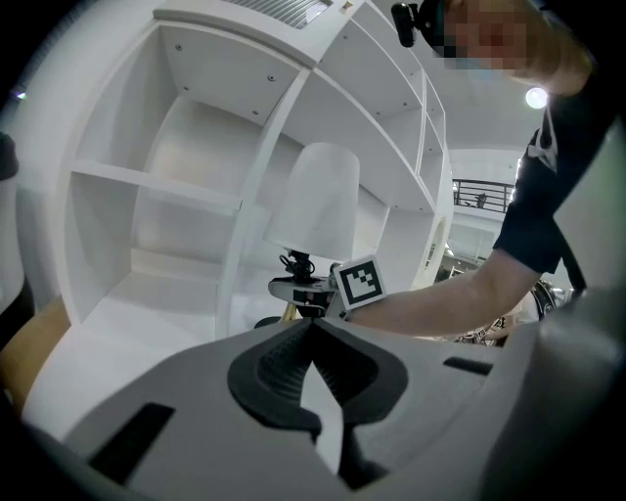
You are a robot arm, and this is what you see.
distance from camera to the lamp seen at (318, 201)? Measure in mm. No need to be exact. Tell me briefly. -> Its depth is about 197 mm.
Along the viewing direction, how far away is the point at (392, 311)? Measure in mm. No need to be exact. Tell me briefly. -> Around 186 mm.
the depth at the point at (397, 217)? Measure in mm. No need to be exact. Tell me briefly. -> It's about 697 mm away.
